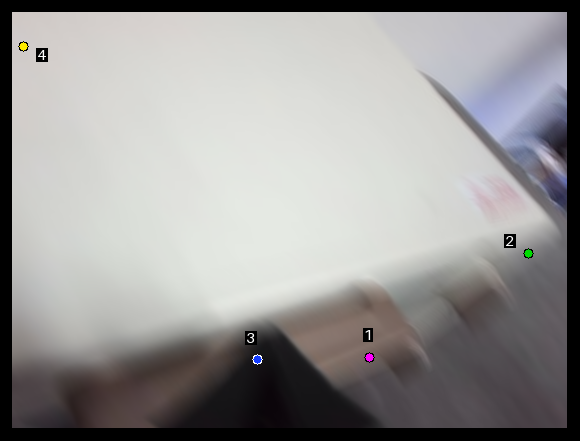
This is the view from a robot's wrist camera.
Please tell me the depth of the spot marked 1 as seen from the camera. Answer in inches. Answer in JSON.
{"result_in": 7.9}
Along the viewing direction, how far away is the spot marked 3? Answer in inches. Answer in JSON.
{"result_in": 4.3}
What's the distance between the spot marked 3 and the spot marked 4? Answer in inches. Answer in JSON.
{"result_in": 6.5}
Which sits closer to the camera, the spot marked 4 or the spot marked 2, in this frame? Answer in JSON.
{"result": "spot marked 4"}
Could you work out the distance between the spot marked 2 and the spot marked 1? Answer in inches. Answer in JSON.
{"result_in": 23.1}
